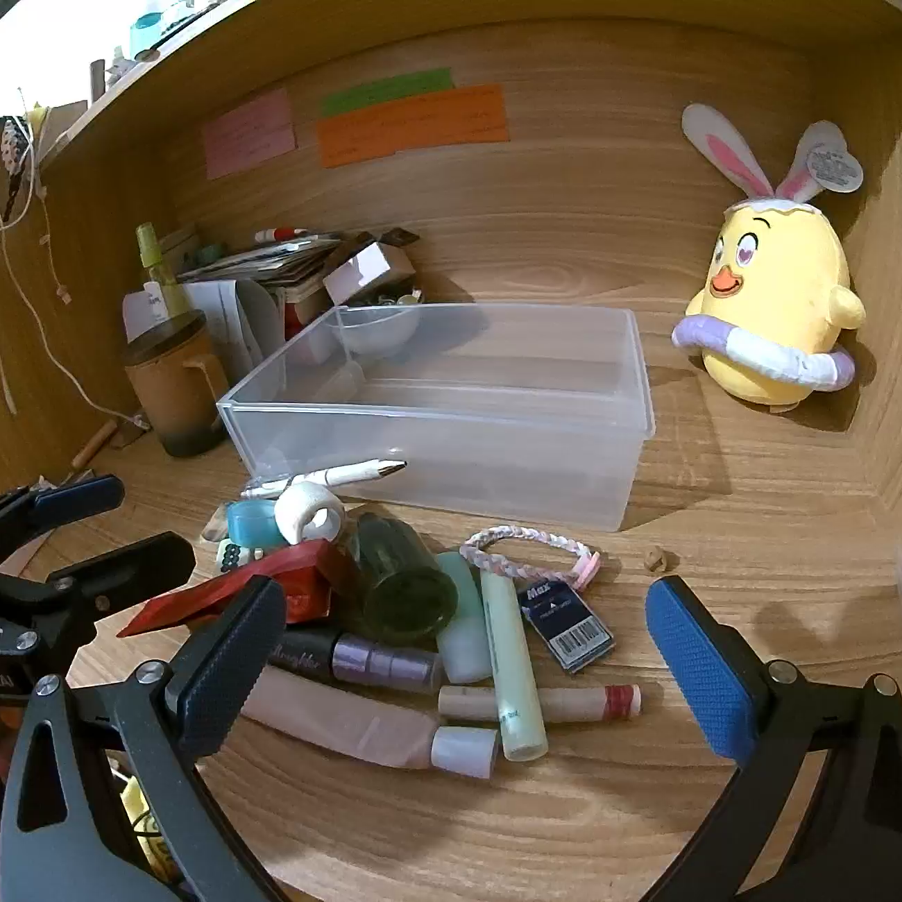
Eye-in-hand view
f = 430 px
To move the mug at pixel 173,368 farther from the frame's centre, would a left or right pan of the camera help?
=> Right.
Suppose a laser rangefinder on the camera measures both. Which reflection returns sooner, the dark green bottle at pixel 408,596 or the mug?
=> The dark green bottle.
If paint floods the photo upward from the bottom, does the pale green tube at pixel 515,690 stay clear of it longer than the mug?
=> No.
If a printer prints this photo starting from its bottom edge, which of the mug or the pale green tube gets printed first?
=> The pale green tube.
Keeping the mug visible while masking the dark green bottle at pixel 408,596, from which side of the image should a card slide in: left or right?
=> Right.
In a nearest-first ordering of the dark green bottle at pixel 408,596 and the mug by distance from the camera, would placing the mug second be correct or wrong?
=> Correct.
